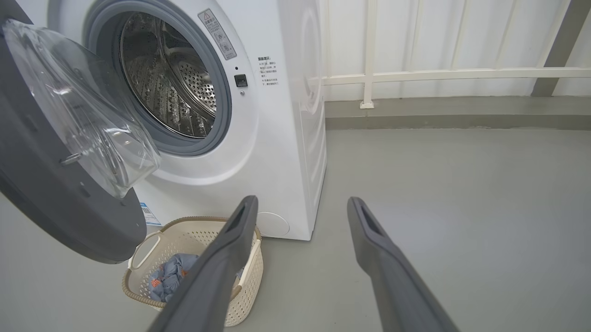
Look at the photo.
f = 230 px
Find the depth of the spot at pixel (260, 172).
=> 51.1 centimeters.
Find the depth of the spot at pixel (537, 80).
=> 102.1 centimeters.
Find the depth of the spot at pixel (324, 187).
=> 82.3 centimeters.
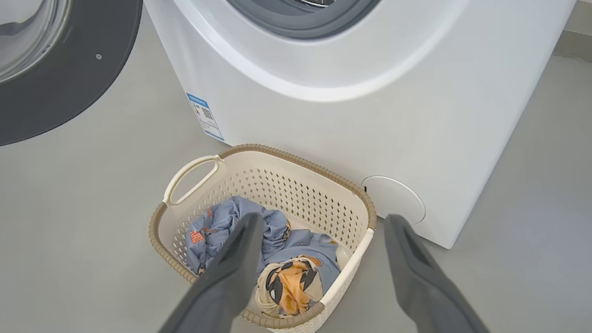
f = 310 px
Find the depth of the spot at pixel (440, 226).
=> 42.5 centimeters.
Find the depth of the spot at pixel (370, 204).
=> 39.1 centimeters.
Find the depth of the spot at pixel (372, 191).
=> 47.2 centimeters.
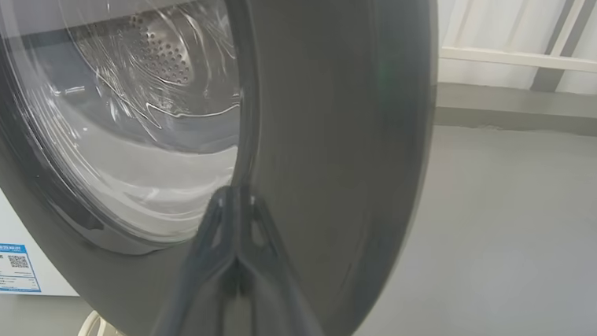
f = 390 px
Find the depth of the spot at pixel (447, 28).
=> 129.1 centimeters.
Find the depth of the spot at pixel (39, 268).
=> 53.5 centimeters.
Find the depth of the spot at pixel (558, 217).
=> 98.1 centimeters.
